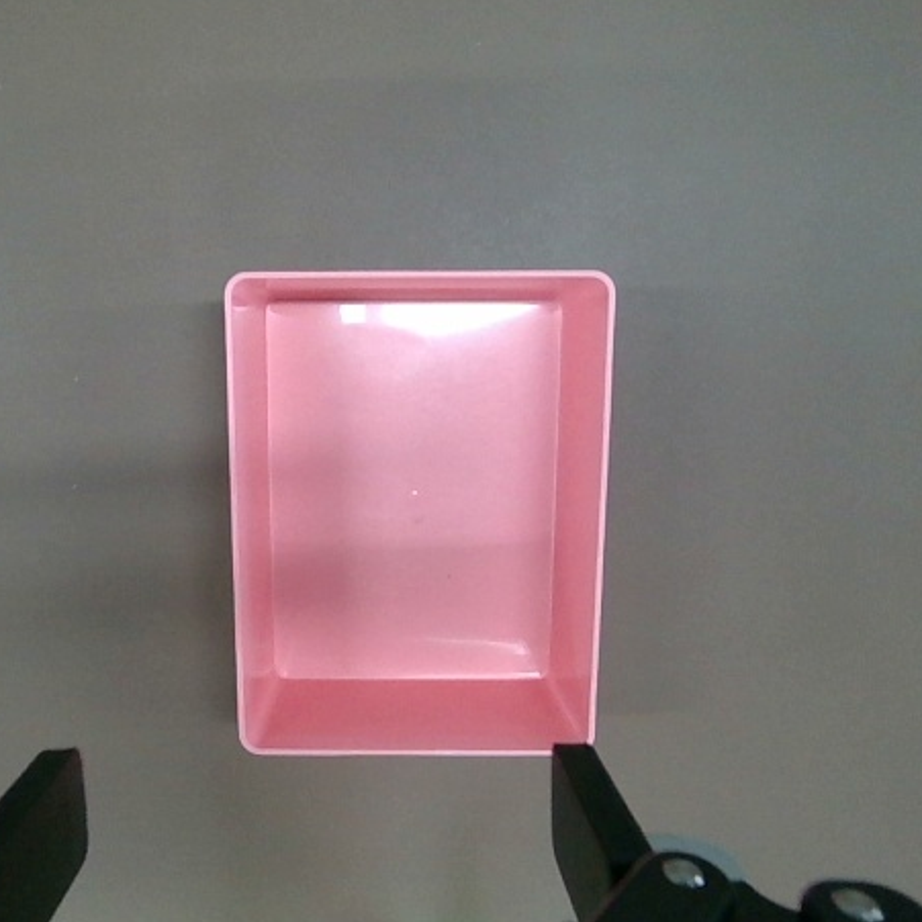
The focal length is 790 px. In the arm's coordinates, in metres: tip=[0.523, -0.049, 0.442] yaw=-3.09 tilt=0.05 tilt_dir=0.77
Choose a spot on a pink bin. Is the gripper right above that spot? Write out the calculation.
Pink bin: pixel (418, 416)
Where the gripper would land: (374, 461)
Offset right in the image ≈ 0.033 m
Offset up in the image ≈ 0.034 m
Image right, in the arm's axes = (cos(yaw), sin(yaw)) = (cos(-3.09), sin(-3.09)) = (-0.999, -0.052)
Image up, in the arm's axes = (-sin(yaw), cos(yaw)) = (0.052, -0.999)
Move = offset right × image right + offset up × image up = 0.033 × (-0.999, -0.052) + 0.034 × (0.052, -0.999) = (-0.031, -0.036) m
Target = tip + move = (0.523, -0.049) + (-0.031, -0.036) = (0.492, -0.085) m
Distance to move = √((-0.031)² + (-0.036)²) = 0.048 m
Lined up (within 0.02 m)? 0.048 ≥ 0.02, so no
